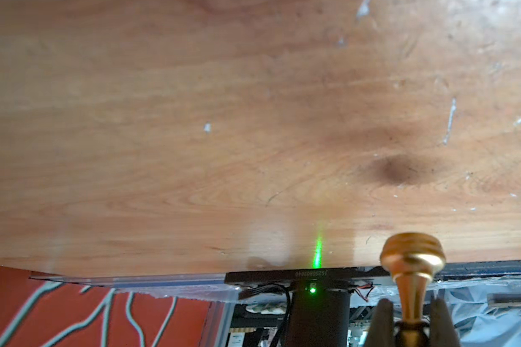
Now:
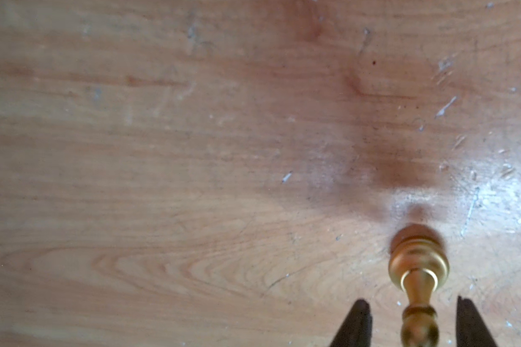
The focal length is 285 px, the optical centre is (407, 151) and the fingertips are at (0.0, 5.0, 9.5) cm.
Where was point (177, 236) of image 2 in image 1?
[153, 184]
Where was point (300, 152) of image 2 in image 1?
[199, 102]
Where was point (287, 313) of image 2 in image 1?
[297, 212]
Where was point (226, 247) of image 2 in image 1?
[205, 185]
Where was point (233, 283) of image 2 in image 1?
[234, 203]
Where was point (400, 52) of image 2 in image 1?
out of view
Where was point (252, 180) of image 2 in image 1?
[174, 136]
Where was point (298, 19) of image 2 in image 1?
out of view
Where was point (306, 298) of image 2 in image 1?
[307, 203]
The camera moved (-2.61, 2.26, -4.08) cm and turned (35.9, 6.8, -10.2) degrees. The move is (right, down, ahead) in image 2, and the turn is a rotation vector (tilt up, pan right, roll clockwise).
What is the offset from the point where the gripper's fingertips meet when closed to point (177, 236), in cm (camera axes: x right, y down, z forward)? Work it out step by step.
Same point in image 1: (153, 184)
Lens distortion: small
With the camera's turn undone = (153, 184) rotated by (-35.9, -6.8, 10.2) degrees = (-30, 353)
Shift in x = -30 − 177 = -207 px
Pixels from centre = -30 − 407 = -437 px
Depth = (focal length × move right − pixels from centre × move ahead) ÷ shift = (285 × (-2.61) − (-437) × (-4.08)) ÷ (-207) = (-743.85 − 1782.96) ÷ (-207) = -2526.81 ÷ (-207) = 12.2 cm
Right of the camera ≈ -9.9 cm
Down from the camera ≈ 3.4 cm
Offset = (right, down, depth) − fingertips = (-9.9, 3.4, 12.2) − (0.0, 5.0, 9.5) = (-9.9, -1.6, 2.7) cm
Would closing now pinch that exact spot? no
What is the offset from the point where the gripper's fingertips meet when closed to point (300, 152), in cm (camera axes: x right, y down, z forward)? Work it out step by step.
Same point in image 1: (199, 102)
Lens distortion: small
With the camera's turn undone = (199, 102) rotated by (-35.9, -6.8, 10.2) degrees = (125, 246)
Shift in x = 125 − 300 = -175 px
Pixels from centre = 125 − 407 = -282 px
Depth = (focal length × move right − pixels from centre × move ahead) ÷ shift = (285 × (-2.61) − (-282) × (-4.08)) ÷ (-175) = (-743.85 − 1150.56) ÷ (-175) = -1894.41 ÷ (-175) = 10.8 cm
Right of the camera = (x − centre x) × depth ÷ focal length = (300 − 407) × 10.8 ÷ 285 = -4.1 cm
Down from the camera = (y − centre y) × depth ÷ focal length = (152 − 151) × 10.8 ÷ 285 = 0.0 cm
Offset = (right, down, depth) − fingertips = (-4.1, 0.0, 10.8) − (0.0, 5.0, 9.5) = (-4.1, -5.0, 1.3) cm
Would closing now pinch that exact spot? no
